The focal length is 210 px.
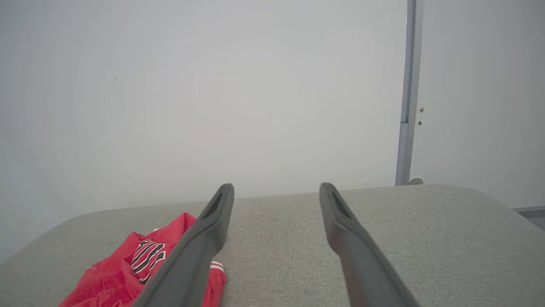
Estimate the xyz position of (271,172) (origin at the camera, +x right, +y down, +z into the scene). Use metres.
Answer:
(-0.001, 0.063, 0.659)

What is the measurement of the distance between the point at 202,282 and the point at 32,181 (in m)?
1.083

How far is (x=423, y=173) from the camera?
2.161 feet

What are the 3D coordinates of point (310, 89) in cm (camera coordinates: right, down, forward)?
(10.5, -16.7, 56.3)

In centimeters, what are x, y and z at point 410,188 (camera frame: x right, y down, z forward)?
(30.4, 7.8, 45.8)

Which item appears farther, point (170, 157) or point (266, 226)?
point (170, 157)

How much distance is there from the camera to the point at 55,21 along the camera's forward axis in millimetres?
533

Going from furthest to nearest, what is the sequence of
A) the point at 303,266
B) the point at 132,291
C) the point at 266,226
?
the point at 266,226 > the point at 303,266 > the point at 132,291

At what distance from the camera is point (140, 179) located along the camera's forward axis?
2.298 feet

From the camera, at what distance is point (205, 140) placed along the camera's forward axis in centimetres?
63.5

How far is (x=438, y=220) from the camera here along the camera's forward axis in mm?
352

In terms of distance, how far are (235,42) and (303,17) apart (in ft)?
0.578

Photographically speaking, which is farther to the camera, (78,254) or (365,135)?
(365,135)

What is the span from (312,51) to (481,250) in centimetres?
50.0

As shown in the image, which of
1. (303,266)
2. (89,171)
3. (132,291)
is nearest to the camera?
(132,291)

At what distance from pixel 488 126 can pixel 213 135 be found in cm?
80.4

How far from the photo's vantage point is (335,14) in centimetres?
49.8

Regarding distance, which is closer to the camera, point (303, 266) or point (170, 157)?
point (303, 266)

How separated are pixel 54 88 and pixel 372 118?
0.925 metres

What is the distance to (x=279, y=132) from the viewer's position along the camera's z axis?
0.611 meters

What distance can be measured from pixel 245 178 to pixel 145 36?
0.470 metres

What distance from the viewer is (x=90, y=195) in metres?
0.739

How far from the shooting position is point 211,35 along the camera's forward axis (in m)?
0.530
